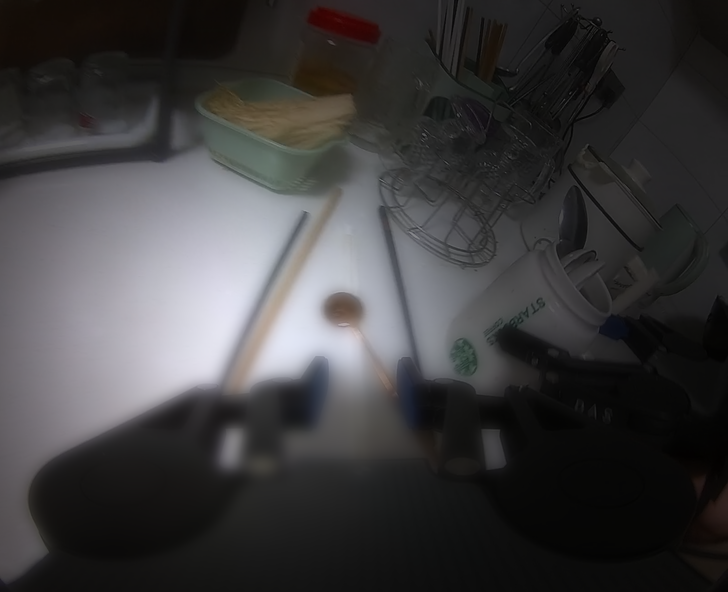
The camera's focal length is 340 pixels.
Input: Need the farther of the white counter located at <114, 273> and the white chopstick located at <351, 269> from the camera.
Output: the white chopstick
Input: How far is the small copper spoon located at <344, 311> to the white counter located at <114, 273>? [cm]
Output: roughly 16.9 cm
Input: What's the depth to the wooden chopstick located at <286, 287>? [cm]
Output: roughly 24.5 cm
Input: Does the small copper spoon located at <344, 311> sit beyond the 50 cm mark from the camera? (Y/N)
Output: N
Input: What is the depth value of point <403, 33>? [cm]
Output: roughly 39.3 cm
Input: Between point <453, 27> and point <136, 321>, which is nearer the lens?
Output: point <136, 321>
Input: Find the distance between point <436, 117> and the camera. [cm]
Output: roughly 42.8 cm
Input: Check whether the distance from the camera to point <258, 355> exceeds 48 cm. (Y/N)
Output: N
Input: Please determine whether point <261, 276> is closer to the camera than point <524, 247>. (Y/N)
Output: Y
